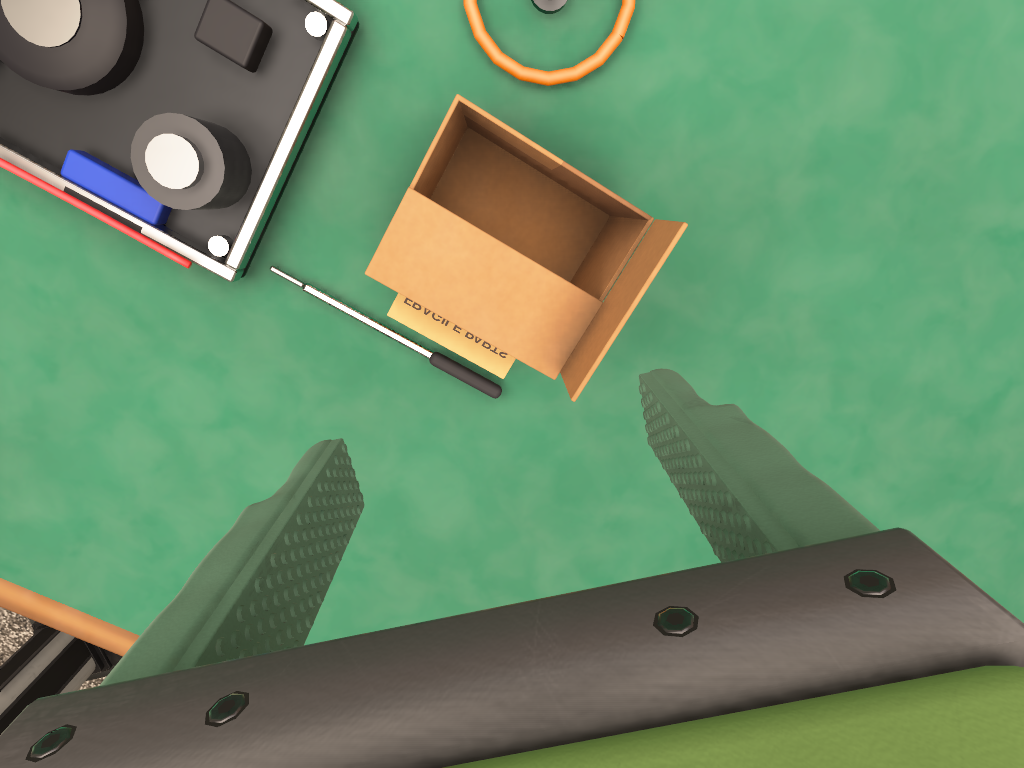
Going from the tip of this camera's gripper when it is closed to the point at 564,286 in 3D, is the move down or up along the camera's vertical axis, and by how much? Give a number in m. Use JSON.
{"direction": "up", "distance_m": 0.079}

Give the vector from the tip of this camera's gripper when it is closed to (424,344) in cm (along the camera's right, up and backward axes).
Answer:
(-7.2, 5.2, -34.0)

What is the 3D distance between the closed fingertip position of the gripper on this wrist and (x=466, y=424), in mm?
365

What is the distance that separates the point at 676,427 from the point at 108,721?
0.114 metres

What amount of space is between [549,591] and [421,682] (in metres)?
0.568

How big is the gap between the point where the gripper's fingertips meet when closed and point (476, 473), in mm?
384

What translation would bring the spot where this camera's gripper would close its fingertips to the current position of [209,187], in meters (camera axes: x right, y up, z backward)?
(-0.210, 0.157, -0.241)

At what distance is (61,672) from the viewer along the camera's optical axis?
3.646 ft

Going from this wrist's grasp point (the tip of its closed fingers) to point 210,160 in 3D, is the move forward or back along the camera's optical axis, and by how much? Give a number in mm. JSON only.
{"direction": "forward", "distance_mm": 236}

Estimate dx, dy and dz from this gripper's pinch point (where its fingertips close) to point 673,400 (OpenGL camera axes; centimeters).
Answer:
(4.6, 1.3, 3.2)

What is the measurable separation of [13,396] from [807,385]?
70.5cm

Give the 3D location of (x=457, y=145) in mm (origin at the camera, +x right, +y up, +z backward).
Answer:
(-43, 188, -475)

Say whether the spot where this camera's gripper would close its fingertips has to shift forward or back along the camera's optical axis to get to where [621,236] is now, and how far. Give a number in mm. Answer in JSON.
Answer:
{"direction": "forward", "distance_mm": 235}

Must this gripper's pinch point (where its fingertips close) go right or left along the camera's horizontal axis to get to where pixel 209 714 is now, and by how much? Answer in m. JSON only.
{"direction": "left", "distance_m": 0.029}

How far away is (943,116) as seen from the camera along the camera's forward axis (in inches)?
19.08

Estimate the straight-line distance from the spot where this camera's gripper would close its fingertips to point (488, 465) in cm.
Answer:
38.0

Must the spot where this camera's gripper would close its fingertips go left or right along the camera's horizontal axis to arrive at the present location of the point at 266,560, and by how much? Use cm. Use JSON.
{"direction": "left", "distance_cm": 4.6}

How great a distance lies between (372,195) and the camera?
48.8cm

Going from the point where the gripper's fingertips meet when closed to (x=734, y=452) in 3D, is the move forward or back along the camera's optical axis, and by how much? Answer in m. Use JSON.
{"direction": "back", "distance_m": 0.066}

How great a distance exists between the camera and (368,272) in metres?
0.375
